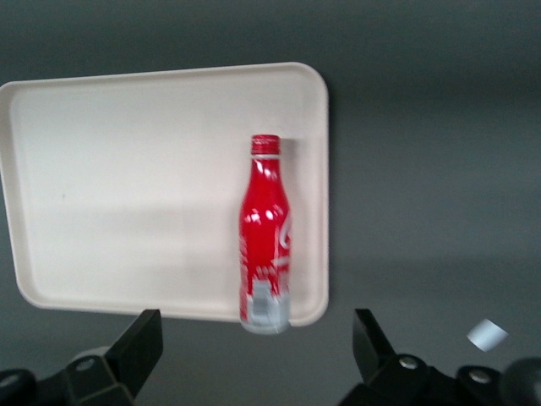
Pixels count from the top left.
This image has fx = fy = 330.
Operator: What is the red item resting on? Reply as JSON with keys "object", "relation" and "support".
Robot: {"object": "red bottle", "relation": "on", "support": "white tray"}
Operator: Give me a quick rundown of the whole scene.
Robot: A red bottle lies on a pale, shallow tray with rounded corners, on a dark grey surface. Two black gripper fingers reach in from the bottom corners, and a small whitish patch shows near the right one.
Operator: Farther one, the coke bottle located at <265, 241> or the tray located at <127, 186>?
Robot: tray
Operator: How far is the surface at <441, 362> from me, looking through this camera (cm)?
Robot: 34.2
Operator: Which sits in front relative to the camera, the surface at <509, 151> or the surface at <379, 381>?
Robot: surface at <379, 381>
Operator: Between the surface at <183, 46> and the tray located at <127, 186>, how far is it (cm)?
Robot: 16.7
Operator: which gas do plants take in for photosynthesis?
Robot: Carbon dioxide
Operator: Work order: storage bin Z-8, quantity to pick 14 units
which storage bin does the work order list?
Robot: The work order lists storage bin Z-8.
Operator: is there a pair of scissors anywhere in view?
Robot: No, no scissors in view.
